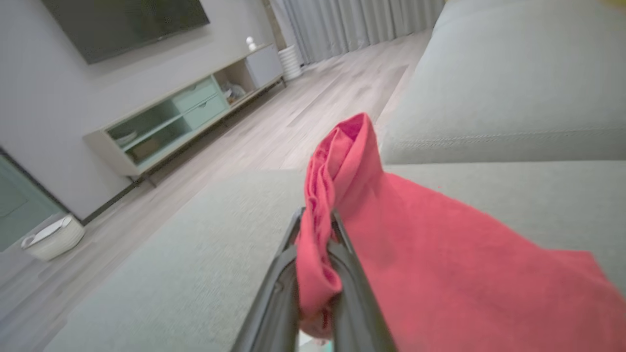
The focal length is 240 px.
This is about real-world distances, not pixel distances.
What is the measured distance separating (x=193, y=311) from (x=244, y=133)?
193.9 centimetres

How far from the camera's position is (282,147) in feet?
4.96

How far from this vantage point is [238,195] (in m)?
0.44

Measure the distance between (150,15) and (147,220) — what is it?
66.65 inches

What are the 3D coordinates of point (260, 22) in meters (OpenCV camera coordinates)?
(-0.639, -2.106, 2.890)

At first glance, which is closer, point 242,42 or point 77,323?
point 77,323

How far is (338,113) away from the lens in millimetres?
1623

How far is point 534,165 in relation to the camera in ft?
0.86

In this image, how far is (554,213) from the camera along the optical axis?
197 mm

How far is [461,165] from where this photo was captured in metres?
0.31

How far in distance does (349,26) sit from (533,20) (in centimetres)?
302.2

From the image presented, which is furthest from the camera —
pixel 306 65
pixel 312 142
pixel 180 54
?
pixel 306 65

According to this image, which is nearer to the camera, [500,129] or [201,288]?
[201,288]

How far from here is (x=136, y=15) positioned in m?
1.78

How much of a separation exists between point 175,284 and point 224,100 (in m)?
2.19

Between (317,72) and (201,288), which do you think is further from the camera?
(317,72)

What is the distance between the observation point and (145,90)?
6.409 feet

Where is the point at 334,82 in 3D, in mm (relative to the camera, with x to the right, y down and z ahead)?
(205, -1082, 2305)

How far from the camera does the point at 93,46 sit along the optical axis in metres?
1.59

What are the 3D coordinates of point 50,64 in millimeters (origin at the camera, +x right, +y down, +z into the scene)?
(-1721, -858, 1469)

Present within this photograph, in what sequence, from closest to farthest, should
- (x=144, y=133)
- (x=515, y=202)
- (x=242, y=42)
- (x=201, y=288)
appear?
1. (x=515, y=202)
2. (x=201, y=288)
3. (x=144, y=133)
4. (x=242, y=42)

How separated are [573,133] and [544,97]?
0.09m

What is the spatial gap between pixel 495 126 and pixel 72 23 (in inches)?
95.14
